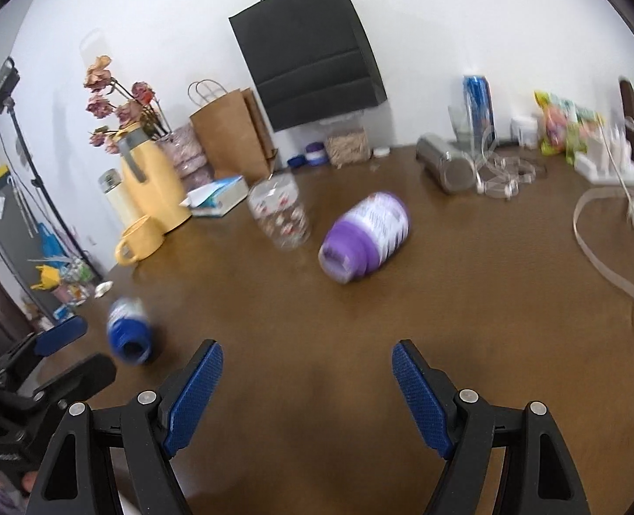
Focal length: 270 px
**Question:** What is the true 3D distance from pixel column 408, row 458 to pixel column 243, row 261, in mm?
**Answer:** Approximately 336 millimeters.

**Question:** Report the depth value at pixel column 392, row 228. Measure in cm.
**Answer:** 27.1 centimeters or so.

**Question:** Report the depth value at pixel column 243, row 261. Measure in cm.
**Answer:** Looks like 39.3 centimeters.

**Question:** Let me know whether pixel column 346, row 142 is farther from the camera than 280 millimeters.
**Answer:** yep

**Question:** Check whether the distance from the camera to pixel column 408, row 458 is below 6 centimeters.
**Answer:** nope

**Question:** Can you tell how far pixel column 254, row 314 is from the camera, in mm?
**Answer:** I'd say 294 millimeters.

